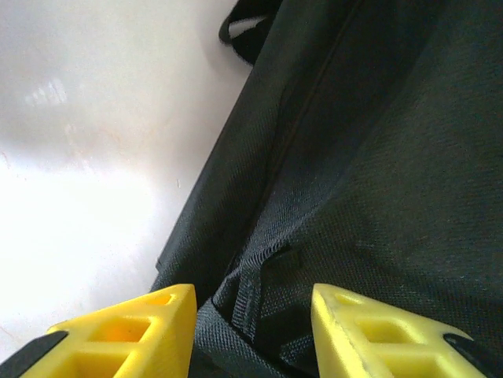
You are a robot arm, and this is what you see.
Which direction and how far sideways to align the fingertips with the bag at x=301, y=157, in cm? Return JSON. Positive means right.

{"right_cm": 1.8}

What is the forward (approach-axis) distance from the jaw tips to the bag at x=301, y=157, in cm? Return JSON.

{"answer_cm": 4.5}

